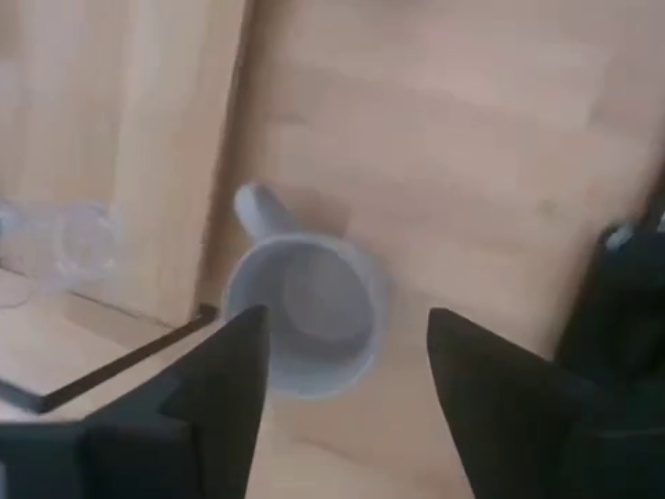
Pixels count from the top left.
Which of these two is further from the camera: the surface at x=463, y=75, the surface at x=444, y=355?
The surface at x=463, y=75.

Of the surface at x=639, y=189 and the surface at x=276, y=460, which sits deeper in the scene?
The surface at x=276, y=460.

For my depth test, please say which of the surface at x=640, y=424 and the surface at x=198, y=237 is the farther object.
The surface at x=198, y=237.

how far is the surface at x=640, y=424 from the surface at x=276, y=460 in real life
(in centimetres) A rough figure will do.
About 39 centimeters.

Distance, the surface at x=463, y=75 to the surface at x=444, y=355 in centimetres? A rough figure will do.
About 28 centimeters.

